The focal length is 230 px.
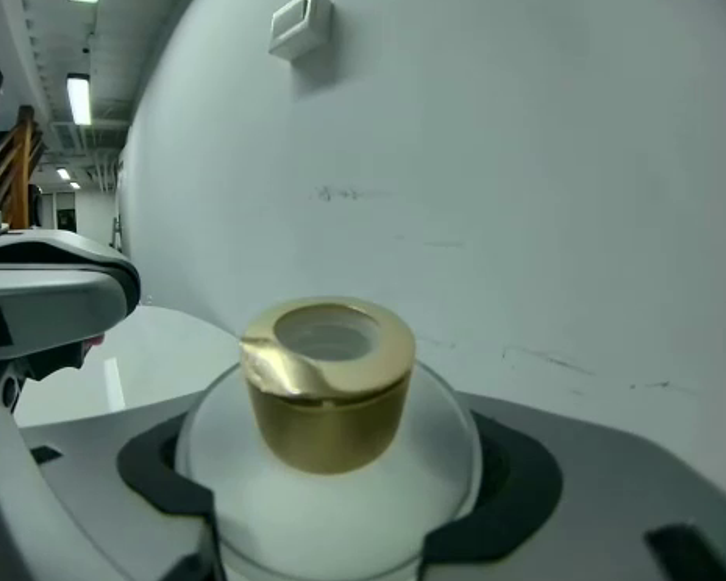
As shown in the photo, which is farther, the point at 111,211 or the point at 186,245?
the point at 111,211

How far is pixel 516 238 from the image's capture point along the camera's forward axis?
0.181 m

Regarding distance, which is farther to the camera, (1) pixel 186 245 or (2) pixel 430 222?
(1) pixel 186 245

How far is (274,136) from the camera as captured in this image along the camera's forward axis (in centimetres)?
30.8

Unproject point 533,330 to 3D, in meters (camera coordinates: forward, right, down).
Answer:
(0.186, 0.147, 0.035)

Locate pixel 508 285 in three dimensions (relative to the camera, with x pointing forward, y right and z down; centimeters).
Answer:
(19.2, 12.5, -0.3)

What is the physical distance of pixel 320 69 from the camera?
0.238 m

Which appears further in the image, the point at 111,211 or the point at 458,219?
the point at 111,211

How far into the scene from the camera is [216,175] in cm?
42.8

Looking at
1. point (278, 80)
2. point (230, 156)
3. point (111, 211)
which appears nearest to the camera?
point (278, 80)

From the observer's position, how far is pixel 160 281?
94.4 cm

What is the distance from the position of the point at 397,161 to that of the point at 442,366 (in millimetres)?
214

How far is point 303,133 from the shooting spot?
27.6 cm

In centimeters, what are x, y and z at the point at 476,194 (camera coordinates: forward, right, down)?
(19.0, 10.1, -8.1)

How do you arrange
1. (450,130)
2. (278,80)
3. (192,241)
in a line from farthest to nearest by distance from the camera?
(192,241) > (278,80) > (450,130)

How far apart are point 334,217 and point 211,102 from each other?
0.512 metres

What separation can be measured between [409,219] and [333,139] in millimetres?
142

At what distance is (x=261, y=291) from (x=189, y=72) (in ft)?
2.716

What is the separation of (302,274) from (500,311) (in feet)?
0.819

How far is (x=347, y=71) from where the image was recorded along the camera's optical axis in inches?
8.70

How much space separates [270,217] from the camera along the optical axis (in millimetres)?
345

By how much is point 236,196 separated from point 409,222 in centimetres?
35.2

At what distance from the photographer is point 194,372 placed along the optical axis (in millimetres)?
385
